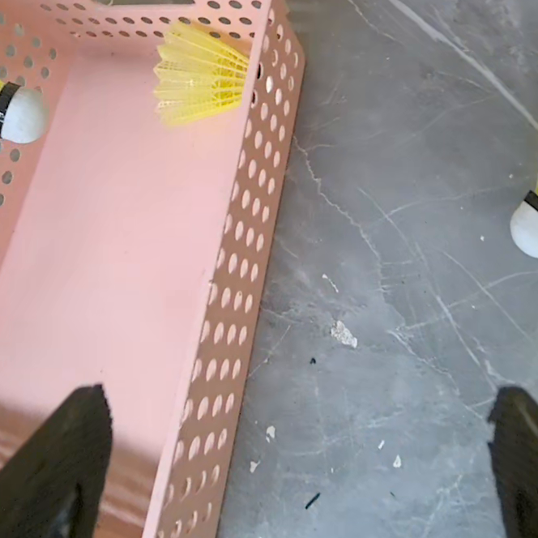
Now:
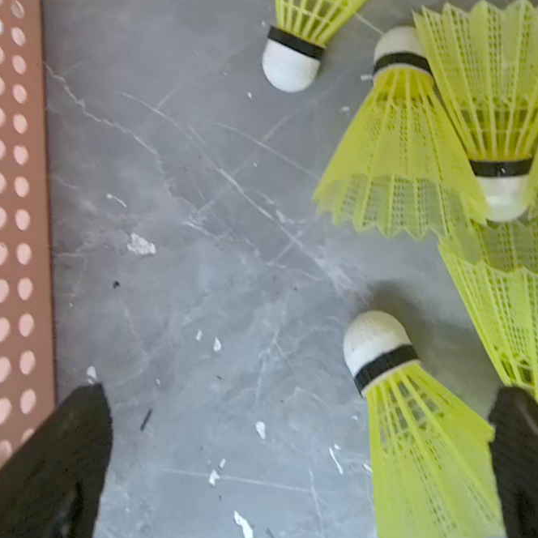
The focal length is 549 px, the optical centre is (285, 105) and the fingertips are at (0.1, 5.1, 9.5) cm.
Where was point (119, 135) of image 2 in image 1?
[347, 225]
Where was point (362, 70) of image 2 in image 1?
out of view
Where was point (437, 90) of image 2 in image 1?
out of view
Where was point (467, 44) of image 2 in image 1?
out of view
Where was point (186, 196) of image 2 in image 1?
[398, 308]
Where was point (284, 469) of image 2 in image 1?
out of view
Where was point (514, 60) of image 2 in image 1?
out of view
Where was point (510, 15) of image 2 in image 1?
out of view
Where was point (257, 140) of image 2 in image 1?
[481, 284]
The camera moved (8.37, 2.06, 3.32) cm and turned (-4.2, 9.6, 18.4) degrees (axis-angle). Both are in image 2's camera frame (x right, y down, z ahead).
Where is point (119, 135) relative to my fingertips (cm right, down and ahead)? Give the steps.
Match in image 1: (347, 225)
Lens distortion: small
Corrected for the turn = (347, 225) rotated by (4.2, -9.6, -18.4) degrees = (284, 173)
Disparity in x = 284 - 119 = 165 px
Pixels from centre = 284 - 285 = -1 px
Depth = (focal length * move right - pixels from centre * move ahead) / disparity = (549 * 8.37 - (-1) * 3.32) / 165 = (4595.13 - (-3.32)) / 165 = 4598.45 / 165 = 27.9 cm
Right of the camera = (x - centre x) * depth / focal length = (119 - 285) * 27.9 / 549 = -8.4 cm
Down from the camera = (y - centre y) * depth / focal length = (135 - 105) * 27.9 / 549 = 1.5 cm
From the fingertips = (right, down, depth) - fingertips = (-8.4, 1.5, 27.9) - (0.1, 5.1, 9.5) = (-8.5, -3.6, 18.4) cm
Between the fingers? no
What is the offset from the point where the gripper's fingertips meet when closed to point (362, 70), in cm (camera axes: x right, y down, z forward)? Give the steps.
Match in image 1: out of view, so can't triangulate
Depth by eye ≈ 25.9 cm
Right of the camera = (x - centre x) * depth / focal length = (362 - 285) * 25.9 / 549 = 3.6 cm
Down from the camera = (y - centre y) * depth / focal length = (70 - 105) * 25.9 / 549 = -1.7 cm
From the fingertips = (right, down, depth) - fingertips = (3.6, -1.7, 25.9) - (0.1, 5.1, 9.5) = (3.5, -6.8, 16.4) cm
Between the fingers? no
